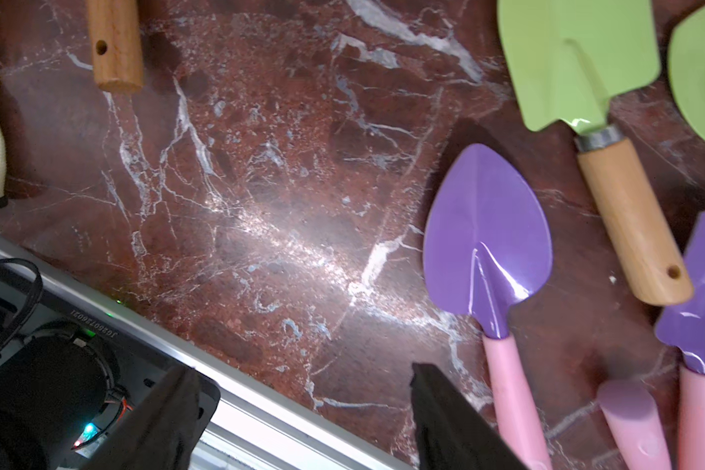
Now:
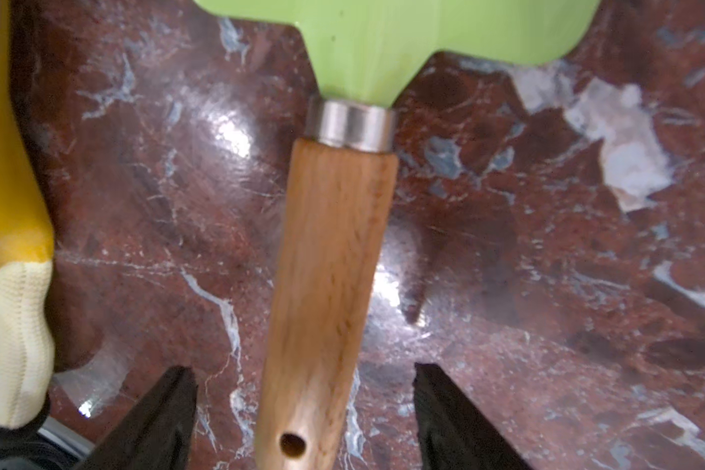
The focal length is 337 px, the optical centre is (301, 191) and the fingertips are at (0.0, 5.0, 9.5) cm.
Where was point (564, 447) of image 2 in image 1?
[313, 96]
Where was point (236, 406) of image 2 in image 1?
[126, 160]
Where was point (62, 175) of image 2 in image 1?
out of view
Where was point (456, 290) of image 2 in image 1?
[199, 0]
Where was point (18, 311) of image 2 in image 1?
out of view
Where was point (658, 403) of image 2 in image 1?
[333, 33]
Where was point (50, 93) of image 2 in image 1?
out of view
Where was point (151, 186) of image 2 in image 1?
out of view
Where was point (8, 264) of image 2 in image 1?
out of view
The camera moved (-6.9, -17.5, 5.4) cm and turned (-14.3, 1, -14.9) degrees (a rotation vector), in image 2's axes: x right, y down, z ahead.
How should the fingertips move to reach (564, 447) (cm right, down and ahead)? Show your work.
In image 1: (313, 96)
Lens distortion: small
Without the rotation = (313, 96) rotated by (14.3, -1, 14.9) degrees = (346, 4)
Shift in y = 4 - 447 = -443 px
Pixels from centre = 4 - 191 = -187 px
Depth = (focal length * move down - pixels from centre * move ahead) / shift = (337 * (-17.5) - (-187) * 5.4) / (-443) = (-5897.5 - (-1009.8)) / (-443) = -4887.7 / (-443) = 11.0 cm
Right of the camera ~ 8.6 cm
Down from the camera ~ 7.8 cm
Offset = (right, down, depth) - fingertips = (8.6, 7.8, 11.0) - (0.0, 5.0, 9.5) = (8.6, 2.8, 1.5) cm
Between the fingers? no
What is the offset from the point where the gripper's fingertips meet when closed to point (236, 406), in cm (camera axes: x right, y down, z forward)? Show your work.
In image 1: (126, 160)
Lens distortion: small
Without the rotation = (126, 160) rotated by (14.3, -1, 14.9) degrees = (132, 21)
Shift in y = 21 - 406 = -385 px
Pixels from centre = 21 - 191 = -170 px
Depth = (focal length * move down - pixels from centre * move ahead) / shift = (337 * (-17.5) - (-170) * 5.4) / (-385) = (-5897.5 - (-918)) / (-385) = -4979.5 / (-385) = 12.9 cm
Right of the camera ~ -2.5 cm
Down from the camera ~ 7.7 cm
Offset = (right, down, depth) - fingertips = (-2.5, 7.7, 12.9) - (0.0, 5.0, 9.5) = (-2.5, 2.7, 3.4) cm
Between the fingers? no
